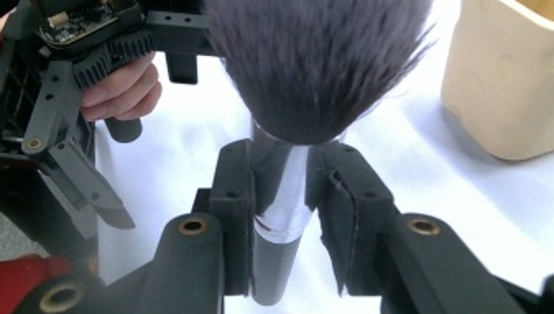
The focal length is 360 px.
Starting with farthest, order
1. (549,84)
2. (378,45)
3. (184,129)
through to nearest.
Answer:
(184,129) > (549,84) > (378,45)

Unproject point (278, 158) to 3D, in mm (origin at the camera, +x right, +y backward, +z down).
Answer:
(0, -77, 0)

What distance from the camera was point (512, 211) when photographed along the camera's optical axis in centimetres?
23.3

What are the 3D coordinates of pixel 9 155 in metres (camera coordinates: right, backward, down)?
(-0.106, -0.134, -0.001)

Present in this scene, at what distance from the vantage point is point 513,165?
250mm

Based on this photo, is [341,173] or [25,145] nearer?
[341,173]

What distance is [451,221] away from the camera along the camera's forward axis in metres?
0.235

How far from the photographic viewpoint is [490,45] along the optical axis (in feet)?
0.677

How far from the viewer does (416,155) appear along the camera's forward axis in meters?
0.269

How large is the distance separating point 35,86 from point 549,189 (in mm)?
301

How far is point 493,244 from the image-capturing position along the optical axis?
0.732 ft

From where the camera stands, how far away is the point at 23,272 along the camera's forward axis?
1.114 ft

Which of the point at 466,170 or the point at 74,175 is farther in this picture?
the point at 466,170

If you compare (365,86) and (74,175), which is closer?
(365,86)

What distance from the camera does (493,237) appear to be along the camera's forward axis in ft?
0.739

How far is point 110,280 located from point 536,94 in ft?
0.952

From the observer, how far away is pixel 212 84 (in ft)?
1.187

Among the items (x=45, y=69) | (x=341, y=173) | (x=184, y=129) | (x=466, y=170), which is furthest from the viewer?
(x=184, y=129)

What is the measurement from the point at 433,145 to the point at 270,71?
0.240 m

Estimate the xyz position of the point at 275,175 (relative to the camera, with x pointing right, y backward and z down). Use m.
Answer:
(-0.001, -0.083, 0.004)

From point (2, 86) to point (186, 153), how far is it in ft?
0.587

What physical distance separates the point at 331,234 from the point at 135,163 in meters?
0.269

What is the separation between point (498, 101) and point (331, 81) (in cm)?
19.9
